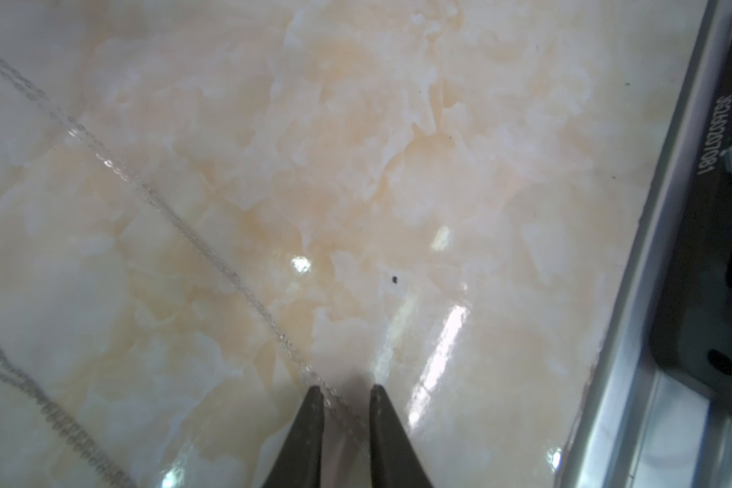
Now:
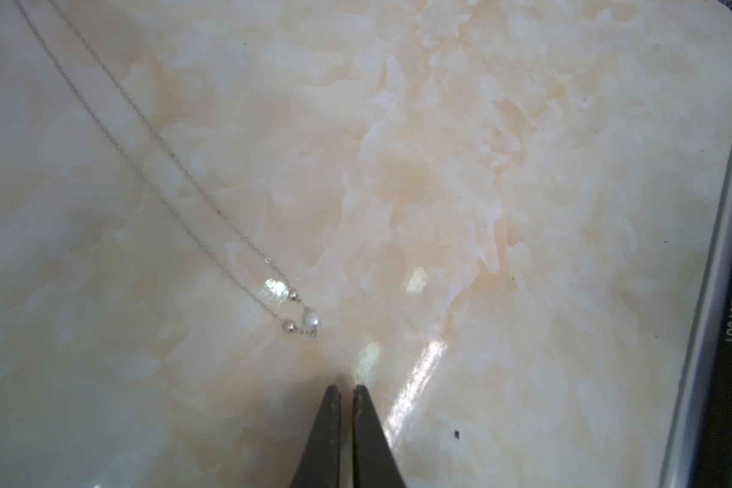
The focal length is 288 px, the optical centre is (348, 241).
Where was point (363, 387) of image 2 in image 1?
on the gripper
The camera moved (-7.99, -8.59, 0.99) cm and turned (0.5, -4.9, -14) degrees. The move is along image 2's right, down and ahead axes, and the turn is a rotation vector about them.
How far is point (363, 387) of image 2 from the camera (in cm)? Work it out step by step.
Match in image 1: it moves with the camera, so can't triangulate
Depth by eye ≈ 9.1 cm
